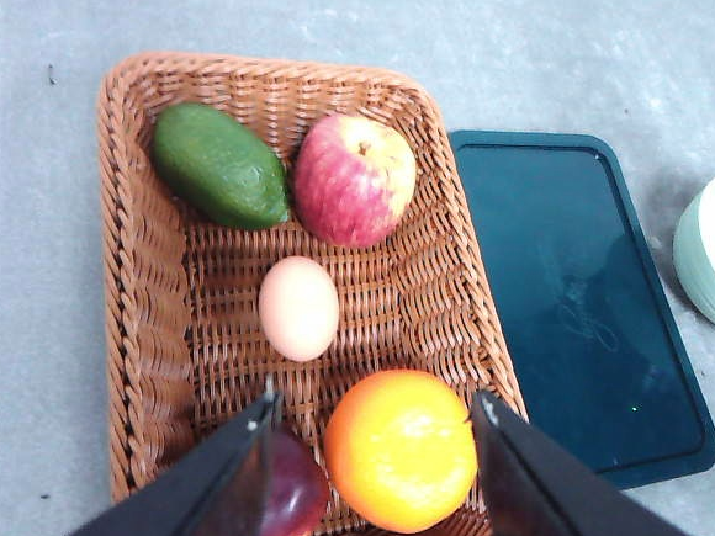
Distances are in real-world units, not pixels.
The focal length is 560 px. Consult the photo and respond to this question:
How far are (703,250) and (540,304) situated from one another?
13.1 centimetres

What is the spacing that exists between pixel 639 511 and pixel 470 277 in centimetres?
24.3

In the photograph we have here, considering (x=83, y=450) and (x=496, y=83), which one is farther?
(x=496, y=83)

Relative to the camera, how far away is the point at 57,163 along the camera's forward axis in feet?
1.129

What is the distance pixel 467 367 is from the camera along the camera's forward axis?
311mm

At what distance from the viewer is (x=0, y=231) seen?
32.0cm

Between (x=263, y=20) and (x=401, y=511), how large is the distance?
35.9cm

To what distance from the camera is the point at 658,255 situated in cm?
45.1

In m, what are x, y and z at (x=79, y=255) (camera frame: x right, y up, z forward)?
(-0.157, 0.007, 0.326)

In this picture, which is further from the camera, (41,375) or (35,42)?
(35,42)

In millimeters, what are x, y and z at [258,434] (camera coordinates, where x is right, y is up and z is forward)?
(-18, -31, 105)

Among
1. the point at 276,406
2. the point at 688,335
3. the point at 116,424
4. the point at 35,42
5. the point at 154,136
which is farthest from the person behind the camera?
the point at 688,335

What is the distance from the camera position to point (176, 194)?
33.0 cm

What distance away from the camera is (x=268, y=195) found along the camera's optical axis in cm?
31.5

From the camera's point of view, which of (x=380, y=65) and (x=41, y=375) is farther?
(x=380, y=65)

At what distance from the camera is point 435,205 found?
1.128 feet

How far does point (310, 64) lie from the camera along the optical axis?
0.344 metres

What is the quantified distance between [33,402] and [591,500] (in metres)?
0.292

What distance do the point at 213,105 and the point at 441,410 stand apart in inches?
8.76

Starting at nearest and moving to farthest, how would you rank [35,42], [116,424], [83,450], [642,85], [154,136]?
[116,424]
[83,450]
[154,136]
[35,42]
[642,85]

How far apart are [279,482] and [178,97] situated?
221 millimetres

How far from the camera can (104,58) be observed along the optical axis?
1.249 feet

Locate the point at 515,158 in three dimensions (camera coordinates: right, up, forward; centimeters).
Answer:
(12.7, 8.8, 44.5)
